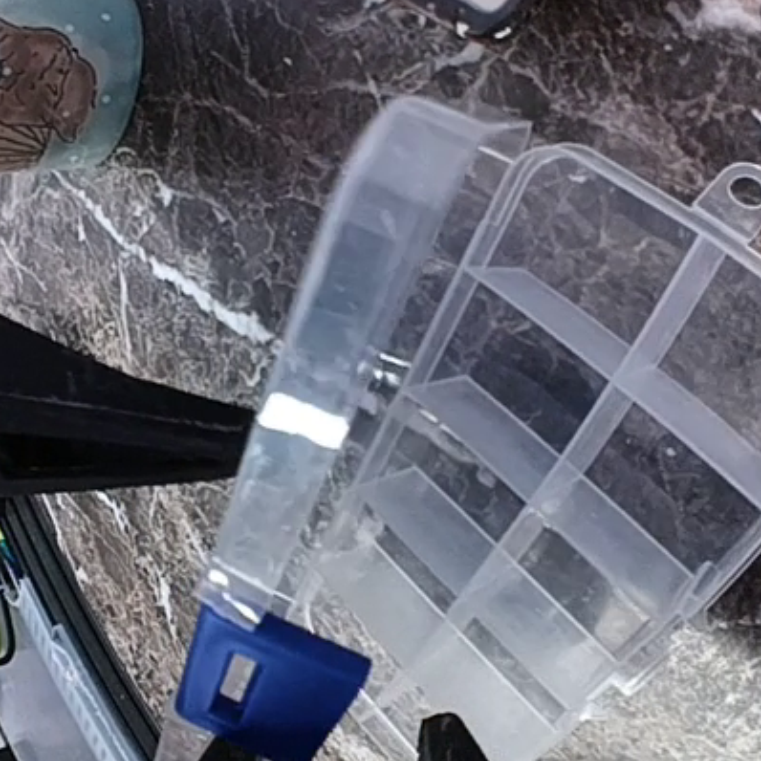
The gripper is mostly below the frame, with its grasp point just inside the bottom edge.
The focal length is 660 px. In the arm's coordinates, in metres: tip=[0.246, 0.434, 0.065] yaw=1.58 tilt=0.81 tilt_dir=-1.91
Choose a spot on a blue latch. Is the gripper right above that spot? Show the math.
Blue latch: at (270, 687)
Spot straight below the gripper: (501, 632)
Offset right in the image ≈ 0.007 m, after correcting for the viewing angle (in raw pixels, the point is left of the landing spot)
Offset up in the image ≈ 0.024 m, after correcting for the viewing angle (in raw pixels, the point is below the landing spot)
Image right, in the arm's axes = (cos(yaw), sin(yaw)) = (cos(1.58), sin(1.58)) = (-0.009, 1.000)
Image up, in the arm's axes = (-sin(yaw), cos(yaw)) = (-1.000, -0.009)
Move = offset right × image right + offset up × image up = 0.007 × (-0.009, 1.000) + 0.024 × (-1.000, -0.009) = (-0.024, 0.007) m
Goal = tip + move = (0.246, 0.434) + (-0.024, 0.007) = (0.222, 0.441) m
Length of the move = √((-0.024)² + 0.007²) = 0.025 m
Lined up (within 0.02 m)? 0.025 ≥ 0.02, so no
